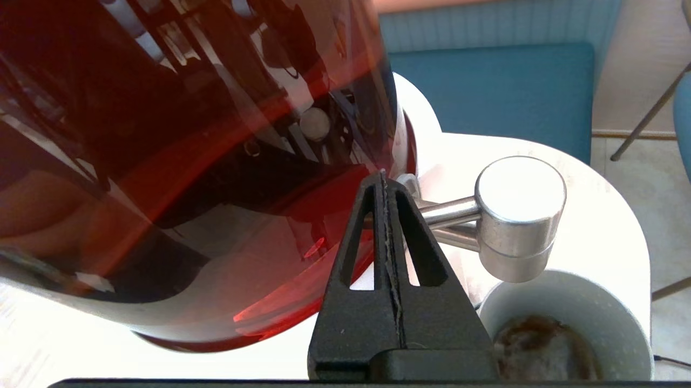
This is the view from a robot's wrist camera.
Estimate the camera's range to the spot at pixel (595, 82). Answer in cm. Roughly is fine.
~107 cm
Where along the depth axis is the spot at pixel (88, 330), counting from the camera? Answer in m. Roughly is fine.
~0.48 m
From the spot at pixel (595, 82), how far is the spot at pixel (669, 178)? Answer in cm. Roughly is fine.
~39 cm
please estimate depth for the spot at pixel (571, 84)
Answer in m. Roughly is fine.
~0.89 m
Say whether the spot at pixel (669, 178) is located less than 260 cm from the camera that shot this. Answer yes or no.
yes
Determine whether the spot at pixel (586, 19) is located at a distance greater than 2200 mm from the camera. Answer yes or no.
no
